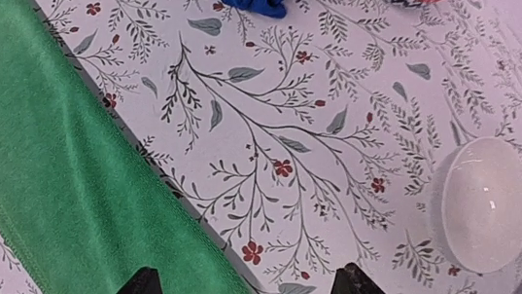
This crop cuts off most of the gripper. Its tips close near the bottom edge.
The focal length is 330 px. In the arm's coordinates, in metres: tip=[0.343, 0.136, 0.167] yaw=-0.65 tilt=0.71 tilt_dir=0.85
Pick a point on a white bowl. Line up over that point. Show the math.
White bowl: at (480, 207)
Where the gripper would land: (234, 233)
Offset right in the image ≈ 0.228 m
Offset up in the image ≈ 0.001 m
Image right, in the arm's axes = (cos(yaw), sin(yaw)) = (cos(-0.65), sin(-0.65)) = (0.796, -0.605)
Image up, in the arm's axes = (-sin(yaw), cos(yaw)) = (0.605, 0.796)
Move = offset right · image right + offset up · image up = 0.228 · (0.796, -0.605) + 0.001 · (0.605, 0.796) = (0.182, -0.137) m
Target = tip + move = (0.343, 0.136) + (0.182, -0.137) = (0.525, -0.001) m
Length of the move = √(0.182² + (-0.137)²) = 0.228 m
Lined up already (within 0.02 m)? 0.228 ≥ 0.02, so no
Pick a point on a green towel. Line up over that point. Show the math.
Green towel: at (79, 206)
Where the gripper would land: (234, 233)
Offset right in the image ≈ -0.130 m
Offset up in the image ≈ 0.019 m
Image right, in the arm's axes = (cos(yaw), sin(yaw)) = (cos(-0.65), sin(-0.65)) = (0.796, -0.605)
Image up, in the arm's axes = (-sin(yaw), cos(yaw)) = (0.605, 0.796)
Move = offset right · image right + offset up · image up = -0.130 · (0.796, -0.605) + 0.019 · (0.605, 0.796) = (-0.092, 0.094) m
Target = tip + move = (0.343, 0.136) + (-0.092, 0.094) = (0.251, 0.230) m
Length of the move = √((-0.092)² + 0.094²) = 0.132 m
Lined up already (within 0.02 m)? 0.132 ≥ 0.02, so no
